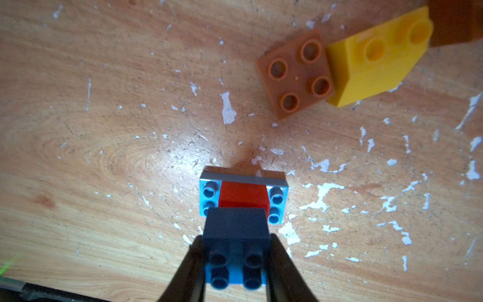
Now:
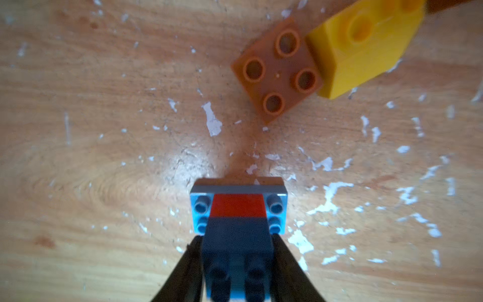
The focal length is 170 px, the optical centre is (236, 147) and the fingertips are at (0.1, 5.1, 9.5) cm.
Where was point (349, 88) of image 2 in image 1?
[354, 100]
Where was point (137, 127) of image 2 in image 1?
[156, 104]
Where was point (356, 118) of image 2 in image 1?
[356, 128]
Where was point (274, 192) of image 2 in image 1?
[277, 185]
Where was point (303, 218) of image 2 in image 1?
[295, 212]
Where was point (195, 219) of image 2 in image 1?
[201, 202]
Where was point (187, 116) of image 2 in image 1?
[205, 101]
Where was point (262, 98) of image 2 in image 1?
[280, 96]
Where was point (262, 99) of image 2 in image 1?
[280, 97]
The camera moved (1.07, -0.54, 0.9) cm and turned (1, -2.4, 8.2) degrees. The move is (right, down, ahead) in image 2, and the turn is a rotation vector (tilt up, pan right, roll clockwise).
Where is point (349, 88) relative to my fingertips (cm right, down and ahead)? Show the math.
Match in image 1: (354, 100)
Lens distortion: small
Corrected for the turn = (354, 100) rotated by (-1, 2.4, -8.2) degrees = (356, 85)
Shift in x = 356 - 349 = 7 px, too small to triangulate
Depth by eye ≈ 8.1 cm
Right of the camera ≈ 5.4 cm
Down from the camera ≈ -2.6 cm
Offset = (right, down, depth) - fingertips = (5.4, -2.6, 8.1) - (0.1, 5.1, 9.5) = (5.3, -7.7, -1.4) cm
Would closing now pinch that exact spot? no
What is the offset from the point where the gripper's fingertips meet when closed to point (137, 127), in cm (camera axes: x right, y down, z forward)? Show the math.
Match in image 1: (156, 104)
Lens distortion: small
Corrected for the turn = (156, 104) rotated by (-1, 2.4, -8.2) degrees = (160, 119)
Shift in x = 160 - 137 = 23 px
Pixels from centre = 160 - 236 = -76 px
Depth = (focal length × move right - pixels from centre × move ahead) / shift = (170 × 1.07 - (-76) × 0.9) / 23 = (181.9 - (-68.4)) / 23 = 250.3 / 23 = 10.9 cm
Right of the camera = (x - centre x) × depth / focal length = (137 - 236) × 10.9 / 170 = -6.3 cm
Down from the camera = (y - centre y) × depth / focal length = (127 - 147) × 10.9 / 170 = -1.3 cm
Offset = (right, down, depth) - fingertips = (-6.3, -1.3, 10.9) - (0.1, 5.1, 9.5) = (-6.4, -6.4, 1.4) cm
Would closing now pinch that exact spot? no
